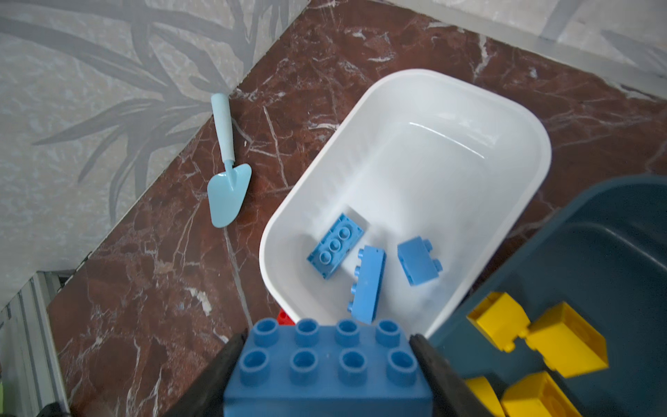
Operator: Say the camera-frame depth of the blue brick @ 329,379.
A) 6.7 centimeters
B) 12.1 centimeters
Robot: A
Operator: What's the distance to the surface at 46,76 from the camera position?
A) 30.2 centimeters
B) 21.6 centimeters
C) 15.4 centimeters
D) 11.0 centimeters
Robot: A
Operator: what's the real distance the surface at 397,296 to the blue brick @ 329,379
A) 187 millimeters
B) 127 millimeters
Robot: A
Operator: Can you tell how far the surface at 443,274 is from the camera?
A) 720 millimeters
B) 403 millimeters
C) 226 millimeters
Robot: C
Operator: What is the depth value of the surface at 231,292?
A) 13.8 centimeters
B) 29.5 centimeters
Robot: B
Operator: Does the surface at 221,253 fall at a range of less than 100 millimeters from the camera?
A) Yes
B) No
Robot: B
